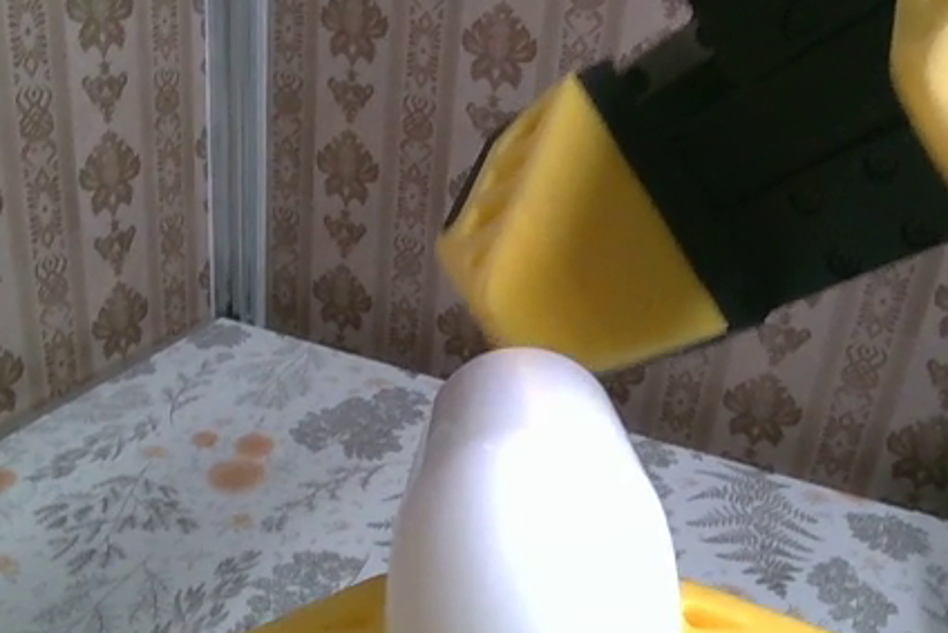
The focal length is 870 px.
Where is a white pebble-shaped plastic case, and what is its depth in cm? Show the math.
Location: (533, 580)
Opposite edges: (387, 592), (678, 592)
Apparent size = 678 - 387 = 291 px
True size ≈ 2.2 cm
Depth = focal length * true size / apparent size = 870 * 2.2 / 291 = 6.6 cm
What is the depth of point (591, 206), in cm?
15.0
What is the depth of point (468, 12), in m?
0.743
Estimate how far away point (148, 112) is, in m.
0.756
